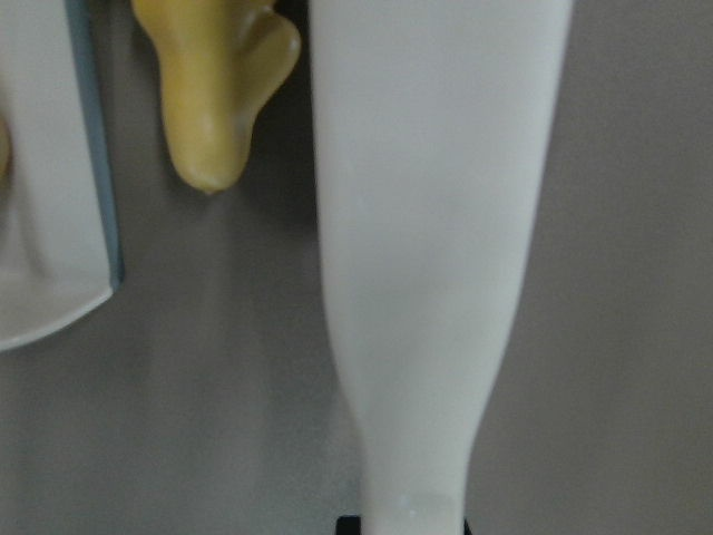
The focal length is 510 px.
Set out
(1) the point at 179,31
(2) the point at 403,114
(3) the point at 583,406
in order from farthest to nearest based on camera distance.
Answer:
(3) the point at 583,406, (1) the point at 179,31, (2) the point at 403,114

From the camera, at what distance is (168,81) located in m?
0.13

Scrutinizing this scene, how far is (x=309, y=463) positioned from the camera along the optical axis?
0.20 metres

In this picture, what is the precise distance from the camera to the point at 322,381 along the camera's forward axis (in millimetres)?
190

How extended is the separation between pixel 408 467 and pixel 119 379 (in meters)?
0.12

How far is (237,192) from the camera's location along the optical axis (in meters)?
0.16

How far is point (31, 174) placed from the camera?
0.521ft

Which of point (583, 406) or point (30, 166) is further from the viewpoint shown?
point (583, 406)

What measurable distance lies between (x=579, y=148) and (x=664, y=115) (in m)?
0.03

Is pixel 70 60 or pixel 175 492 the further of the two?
pixel 175 492

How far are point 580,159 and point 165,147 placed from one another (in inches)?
5.06

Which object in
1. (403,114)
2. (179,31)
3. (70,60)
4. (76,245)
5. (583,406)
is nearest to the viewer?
(403,114)

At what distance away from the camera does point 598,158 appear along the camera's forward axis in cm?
16.1

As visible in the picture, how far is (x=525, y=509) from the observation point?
21.6cm

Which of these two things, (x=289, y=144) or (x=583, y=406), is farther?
(x=583, y=406)

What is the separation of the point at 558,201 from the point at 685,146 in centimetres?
4.1

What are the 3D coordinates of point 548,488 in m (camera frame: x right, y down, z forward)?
(0.079, 0.092, 0.212)

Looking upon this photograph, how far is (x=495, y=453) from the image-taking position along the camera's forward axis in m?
0.20

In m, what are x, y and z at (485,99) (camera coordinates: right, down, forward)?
(0.023, -0.031, 0.095)

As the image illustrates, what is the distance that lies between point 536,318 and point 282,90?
0.11m

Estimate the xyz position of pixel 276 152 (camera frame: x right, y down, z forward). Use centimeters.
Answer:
(-2.5, -3.5, 15.7)

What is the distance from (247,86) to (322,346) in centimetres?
9.1

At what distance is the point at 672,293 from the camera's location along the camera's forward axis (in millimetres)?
179
